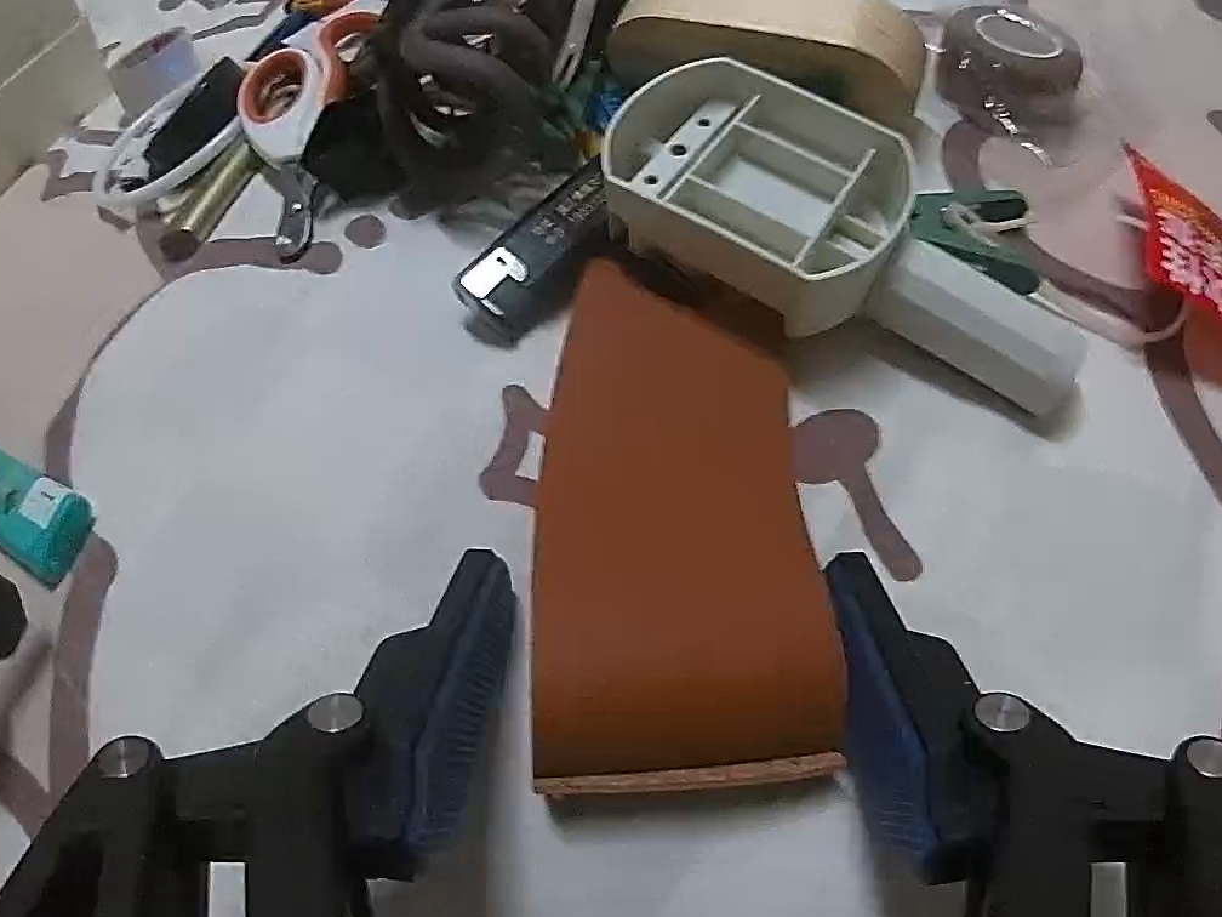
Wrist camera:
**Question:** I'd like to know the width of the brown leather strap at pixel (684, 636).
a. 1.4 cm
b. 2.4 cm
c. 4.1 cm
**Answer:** c.

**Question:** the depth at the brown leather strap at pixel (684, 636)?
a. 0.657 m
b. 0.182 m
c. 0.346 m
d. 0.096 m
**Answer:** d.

